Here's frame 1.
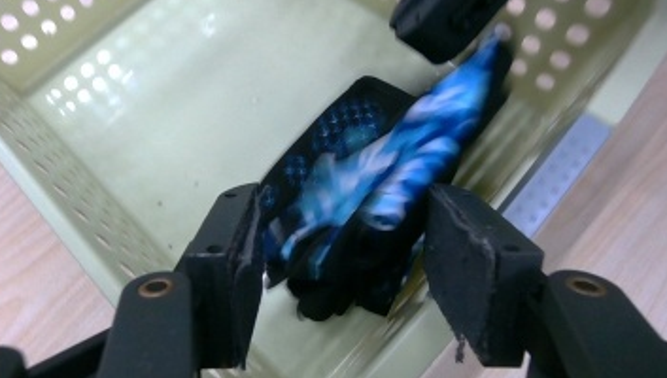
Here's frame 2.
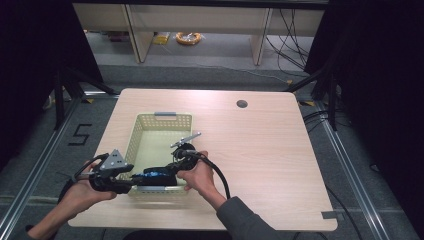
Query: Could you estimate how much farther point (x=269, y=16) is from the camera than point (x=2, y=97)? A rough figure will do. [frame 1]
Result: 65 millimetres, approximately.
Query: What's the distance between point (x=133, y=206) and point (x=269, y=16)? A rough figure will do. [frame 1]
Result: Best guess: 151 millimetres.
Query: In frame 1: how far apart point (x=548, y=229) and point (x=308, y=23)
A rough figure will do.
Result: Approximately 186 millimetres.
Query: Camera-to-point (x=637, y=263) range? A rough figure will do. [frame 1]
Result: Its depth is about 195 millimetres.
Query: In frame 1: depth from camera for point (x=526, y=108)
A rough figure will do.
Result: Looks like 230 millimetres.
